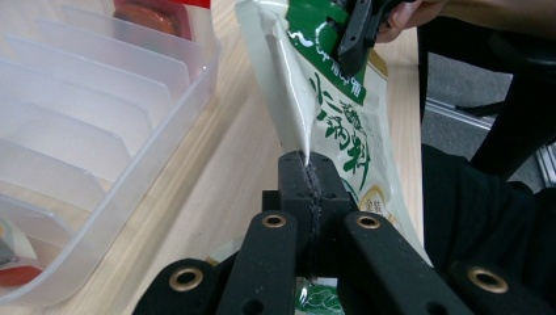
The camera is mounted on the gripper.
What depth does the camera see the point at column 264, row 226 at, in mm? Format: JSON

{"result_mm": 69}

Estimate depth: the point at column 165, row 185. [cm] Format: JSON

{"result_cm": 21.6}

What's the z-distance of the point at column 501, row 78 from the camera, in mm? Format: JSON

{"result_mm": 1627}

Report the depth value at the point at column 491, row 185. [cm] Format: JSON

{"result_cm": 34.2}

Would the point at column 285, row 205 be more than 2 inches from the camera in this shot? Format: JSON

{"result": true}

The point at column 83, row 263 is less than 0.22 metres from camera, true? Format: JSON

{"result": true}

